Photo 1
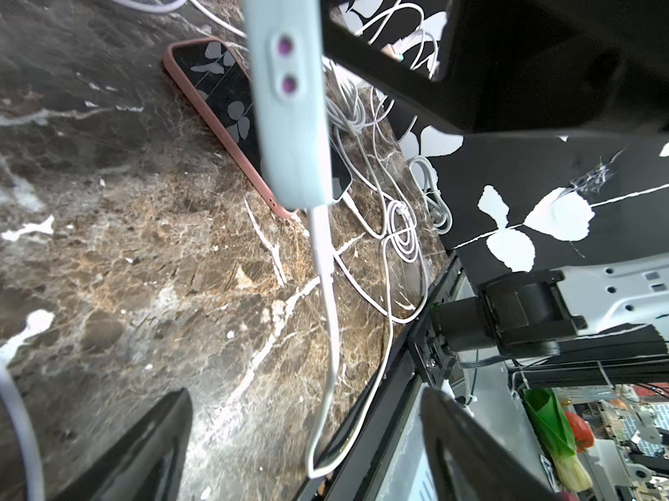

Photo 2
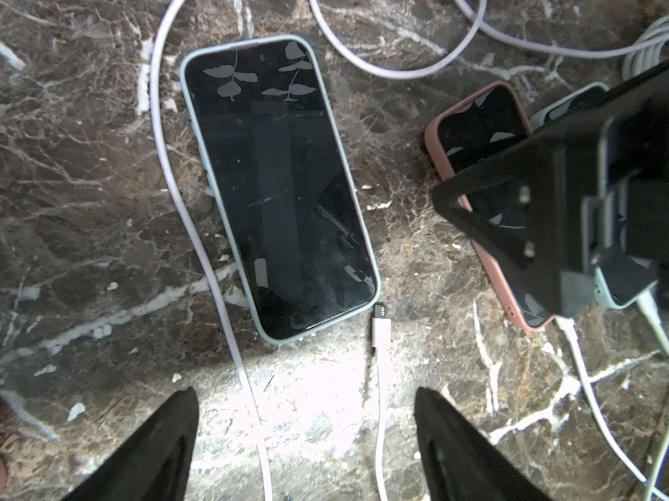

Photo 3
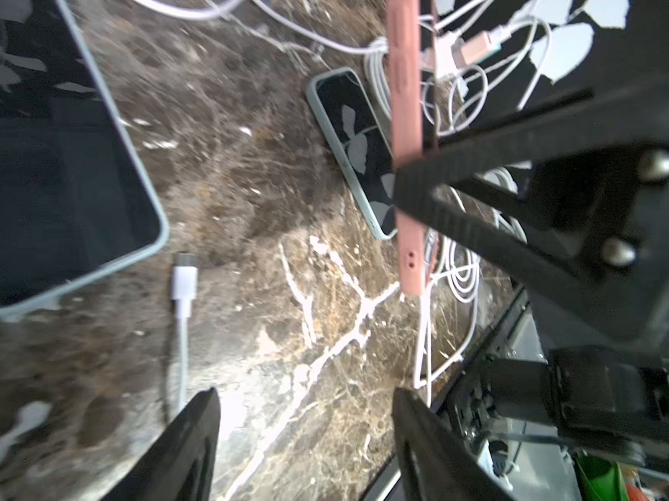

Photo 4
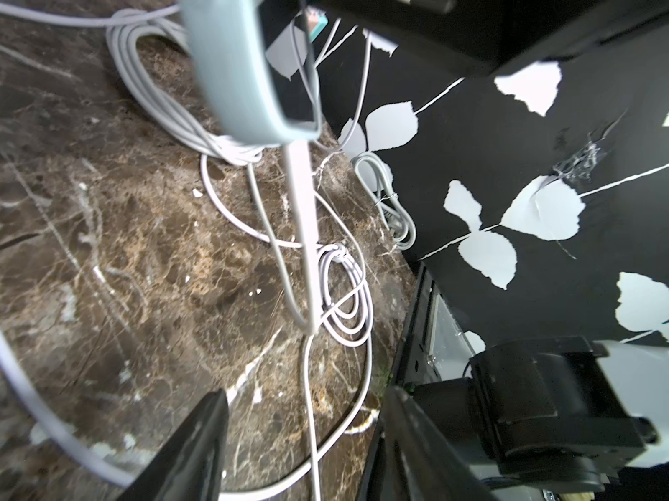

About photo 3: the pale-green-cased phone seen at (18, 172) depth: 97 millimeters
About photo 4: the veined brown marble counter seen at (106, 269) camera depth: 128 millimeters
